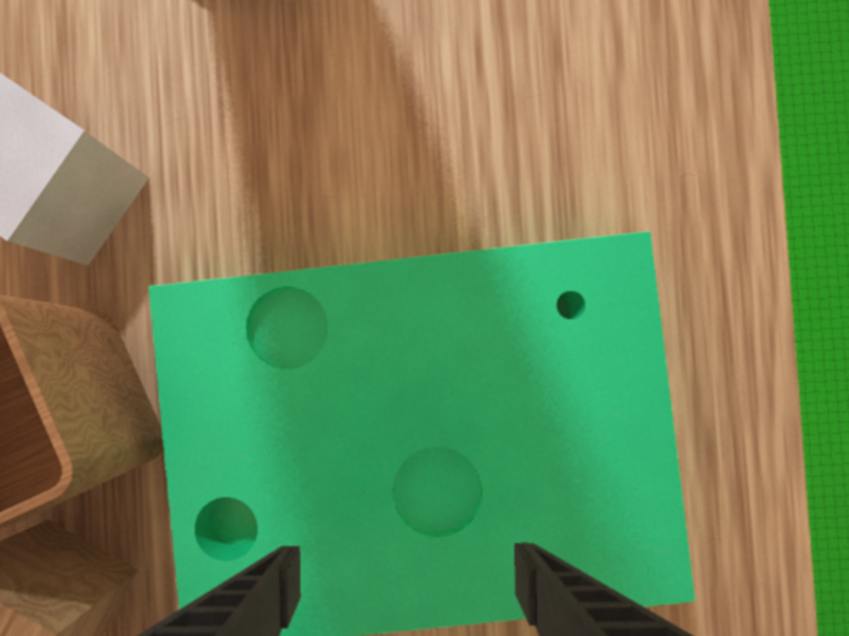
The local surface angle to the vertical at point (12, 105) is 90°.
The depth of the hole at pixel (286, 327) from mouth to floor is 0.6 centimeters.
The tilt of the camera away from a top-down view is 5°.
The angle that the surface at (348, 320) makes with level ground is 0°.
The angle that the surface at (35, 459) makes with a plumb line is 90°.
